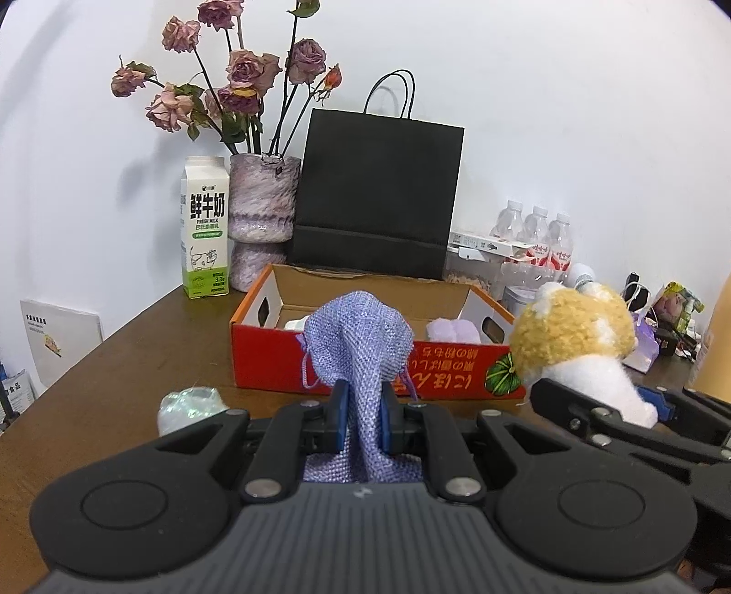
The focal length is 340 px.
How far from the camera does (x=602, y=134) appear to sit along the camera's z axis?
582 millimetres

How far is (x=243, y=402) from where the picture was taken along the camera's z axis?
30.6cm

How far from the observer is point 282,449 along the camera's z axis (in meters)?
0.071

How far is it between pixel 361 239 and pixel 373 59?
379mm

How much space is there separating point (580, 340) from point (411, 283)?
0.399m

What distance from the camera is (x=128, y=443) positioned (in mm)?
218

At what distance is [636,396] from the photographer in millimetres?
126

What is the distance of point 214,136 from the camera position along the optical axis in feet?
1.951

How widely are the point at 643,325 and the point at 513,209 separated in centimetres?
34.9

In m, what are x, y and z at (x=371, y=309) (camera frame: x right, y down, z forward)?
(0.004, 0.002, 0.180)

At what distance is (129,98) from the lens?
544 mm

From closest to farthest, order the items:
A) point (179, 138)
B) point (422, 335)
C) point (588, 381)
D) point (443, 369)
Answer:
1. point (588, 381)
2. point (443, 369)
3. point (422, 335)
4. point (179, 138)

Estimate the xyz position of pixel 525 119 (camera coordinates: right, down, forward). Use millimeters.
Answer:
(342, -393, 585)

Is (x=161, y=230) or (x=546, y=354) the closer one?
(x=546, y=354)

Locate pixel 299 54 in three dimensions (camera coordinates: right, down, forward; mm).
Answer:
(-91, -356, 384)

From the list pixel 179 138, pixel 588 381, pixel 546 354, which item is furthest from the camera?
pixel 179 138

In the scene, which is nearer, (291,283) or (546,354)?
(546,354)

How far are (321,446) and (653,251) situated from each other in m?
1.013

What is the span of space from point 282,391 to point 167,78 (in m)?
0.718

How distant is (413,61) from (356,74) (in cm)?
11.9

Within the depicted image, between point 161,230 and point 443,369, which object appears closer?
point 443,369

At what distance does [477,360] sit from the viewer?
335 mm

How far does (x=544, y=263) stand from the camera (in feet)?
2.088
